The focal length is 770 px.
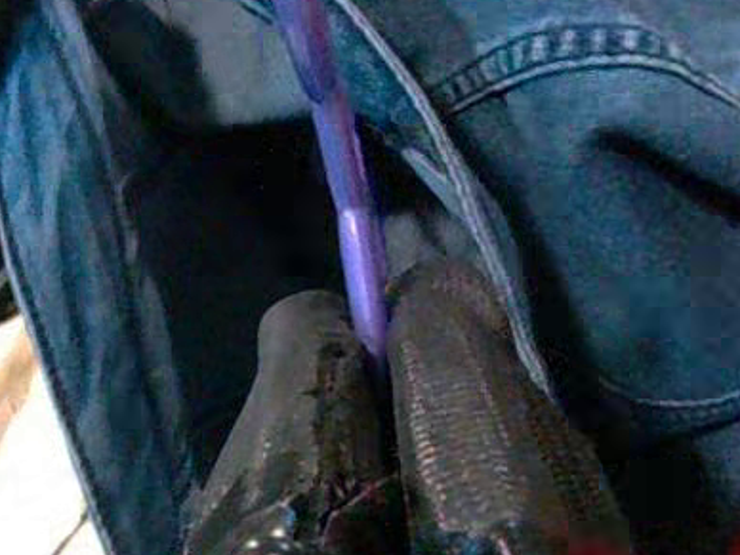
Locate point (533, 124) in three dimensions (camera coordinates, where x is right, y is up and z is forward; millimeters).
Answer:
(38, 36, 182)

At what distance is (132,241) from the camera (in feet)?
0.681

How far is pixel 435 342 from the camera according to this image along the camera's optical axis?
0.074 m

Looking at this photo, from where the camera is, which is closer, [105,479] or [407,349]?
[407,349]

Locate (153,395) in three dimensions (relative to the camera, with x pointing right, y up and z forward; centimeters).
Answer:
(-5.9, -3.2, 20.8)

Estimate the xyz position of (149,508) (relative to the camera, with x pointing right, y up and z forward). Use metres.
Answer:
(-0.059, -0.062, 0.207)

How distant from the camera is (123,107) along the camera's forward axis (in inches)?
8.07

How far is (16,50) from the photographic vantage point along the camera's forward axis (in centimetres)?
19.7

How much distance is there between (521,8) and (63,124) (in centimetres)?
11.9

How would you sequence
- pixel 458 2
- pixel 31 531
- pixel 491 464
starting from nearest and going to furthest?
pixel 491 464
pixel 458 2
pixel 31 531

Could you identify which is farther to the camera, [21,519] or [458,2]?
[21,519]

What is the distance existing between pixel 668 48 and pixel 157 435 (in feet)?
0.523

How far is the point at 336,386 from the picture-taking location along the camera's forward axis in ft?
0.233

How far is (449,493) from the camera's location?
0.060 meters

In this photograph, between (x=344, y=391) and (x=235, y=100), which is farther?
(x=235, y=100)

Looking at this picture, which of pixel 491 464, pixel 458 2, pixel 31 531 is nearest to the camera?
pixel 491 464

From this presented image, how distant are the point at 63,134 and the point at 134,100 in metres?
0.024

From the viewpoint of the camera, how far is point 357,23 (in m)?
0.154

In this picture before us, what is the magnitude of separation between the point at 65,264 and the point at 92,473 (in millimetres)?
55

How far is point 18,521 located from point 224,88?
17.30 inches

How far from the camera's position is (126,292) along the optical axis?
0.672 ft

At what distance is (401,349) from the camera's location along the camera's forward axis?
7.5cm
